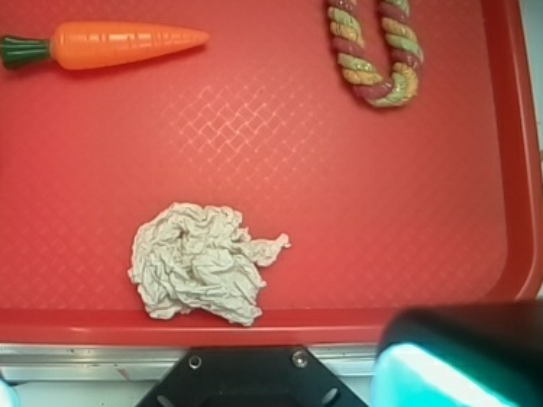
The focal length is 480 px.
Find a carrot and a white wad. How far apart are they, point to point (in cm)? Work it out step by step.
Carrot: pixel (118, 47), depth ≈ 28.8 cm
White wad: pixel (196, 262), depth ≈ 27.0 cm
Offset in the image plane ≈ 13.6 cm
Depth offset = 28.8 - 27.0 = 1.8 cm
Straight-line distance = √(offset in the image plane² + depth offset²) = √(13.6² + 1.8²) = 13.7 cm
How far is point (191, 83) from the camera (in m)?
0.305
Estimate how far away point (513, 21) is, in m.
0.296
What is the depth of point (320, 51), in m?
0.308
